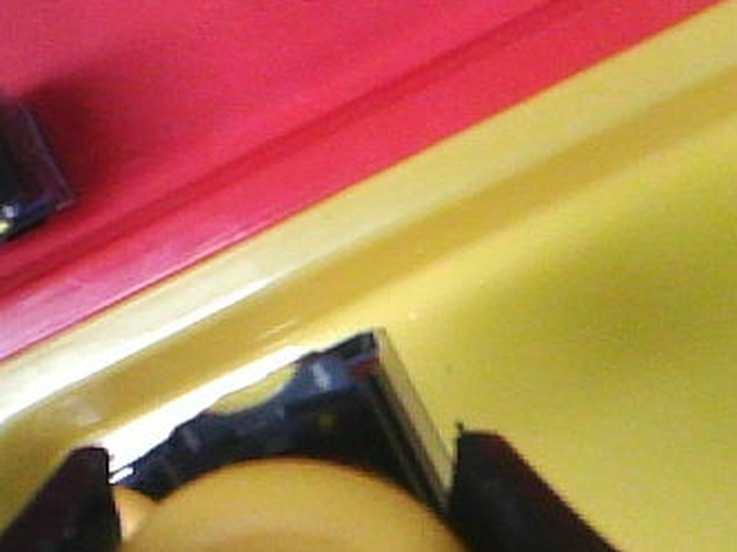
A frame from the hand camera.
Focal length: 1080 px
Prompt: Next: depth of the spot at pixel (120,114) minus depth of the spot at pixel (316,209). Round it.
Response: 4 centimetres

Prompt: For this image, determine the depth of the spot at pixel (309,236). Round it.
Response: 23 centimetres

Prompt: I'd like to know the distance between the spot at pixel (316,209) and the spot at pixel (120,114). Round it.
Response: 7 centimetres

